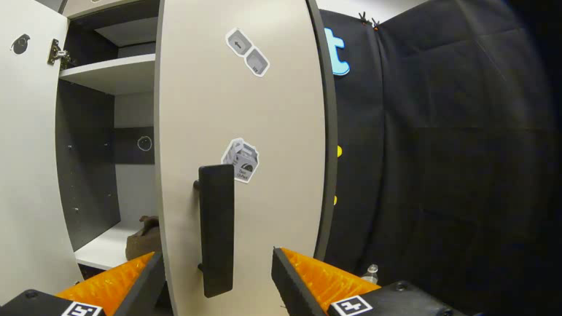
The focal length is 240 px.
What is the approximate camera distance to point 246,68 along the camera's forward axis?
0.263 meters

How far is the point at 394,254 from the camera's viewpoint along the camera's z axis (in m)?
1.026

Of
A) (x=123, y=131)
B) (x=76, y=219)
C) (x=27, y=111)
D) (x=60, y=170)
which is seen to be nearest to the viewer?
(x=27, y=111)

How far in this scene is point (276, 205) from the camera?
12.28 inches

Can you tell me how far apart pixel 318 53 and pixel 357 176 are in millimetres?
920

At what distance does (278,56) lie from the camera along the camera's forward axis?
0.299m

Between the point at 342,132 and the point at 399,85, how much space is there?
1.476 ft

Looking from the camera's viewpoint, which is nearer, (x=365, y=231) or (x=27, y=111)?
(x=27, y=111)

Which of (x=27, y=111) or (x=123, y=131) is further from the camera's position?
(x=123, y=131)

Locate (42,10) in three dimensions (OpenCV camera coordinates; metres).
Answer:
(-0.394, -0.319, 0.159)

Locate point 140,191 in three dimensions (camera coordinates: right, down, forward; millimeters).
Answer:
(-410, 118, 593)

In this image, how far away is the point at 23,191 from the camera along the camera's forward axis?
7.50 inches

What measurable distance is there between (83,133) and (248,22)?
1.523ft

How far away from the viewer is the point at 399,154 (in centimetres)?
109.9

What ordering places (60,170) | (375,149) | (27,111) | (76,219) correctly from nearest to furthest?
(27,111) → (60,170) → (76,219) → (375,149)

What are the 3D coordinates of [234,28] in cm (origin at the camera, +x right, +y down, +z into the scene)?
(-4.6, -18.5, 24.7)

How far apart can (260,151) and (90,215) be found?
0.481 m

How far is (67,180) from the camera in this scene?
32.9 centimetres

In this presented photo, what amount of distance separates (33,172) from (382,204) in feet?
4.547

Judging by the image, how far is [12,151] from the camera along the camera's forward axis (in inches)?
6.65

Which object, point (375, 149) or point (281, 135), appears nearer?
point (281, 135)

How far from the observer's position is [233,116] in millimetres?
253

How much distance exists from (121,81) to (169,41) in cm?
35.1
